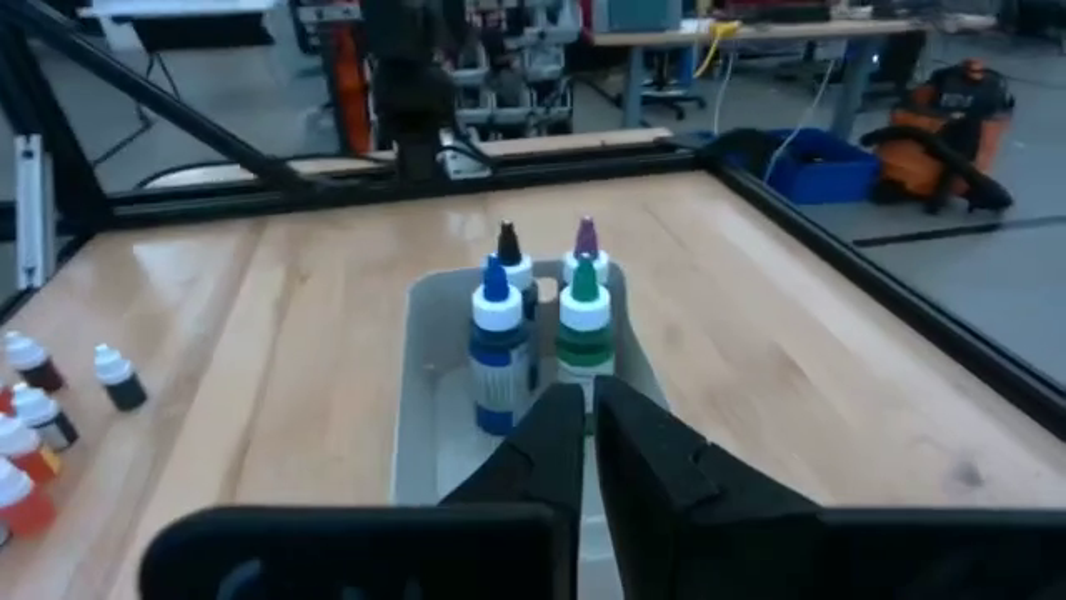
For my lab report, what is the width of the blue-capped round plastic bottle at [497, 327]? The real width of the blue-capped round plastic bottle at [497, 327] is roughly 31 mm.
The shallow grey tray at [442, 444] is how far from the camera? The estimated depth of the shallow grey tray at [442, 444] from the camera is 333 mm.
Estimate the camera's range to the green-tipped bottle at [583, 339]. The green-tipped bottle at [583, 339] is at a depth of 293 mm.
